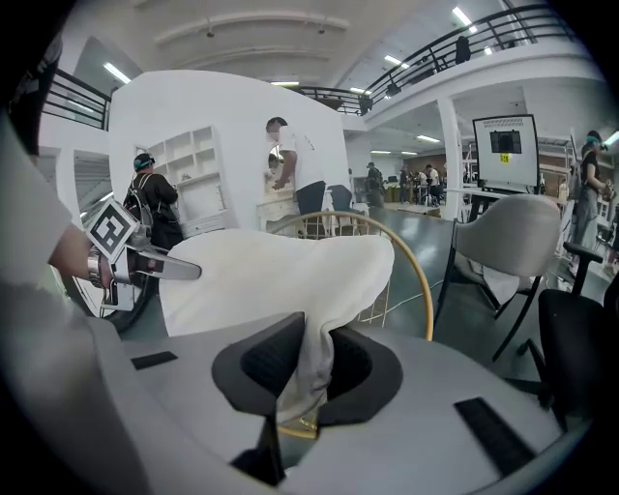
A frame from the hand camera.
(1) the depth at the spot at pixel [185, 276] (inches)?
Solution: Roughly 7 in
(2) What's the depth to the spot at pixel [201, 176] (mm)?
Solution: Roughly 1516 mm
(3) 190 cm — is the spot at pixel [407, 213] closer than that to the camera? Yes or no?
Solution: No
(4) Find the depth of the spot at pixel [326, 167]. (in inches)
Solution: Roughly 83 in
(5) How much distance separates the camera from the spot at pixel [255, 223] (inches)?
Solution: Roughly 81 in
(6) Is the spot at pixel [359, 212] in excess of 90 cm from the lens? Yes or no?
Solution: Yes
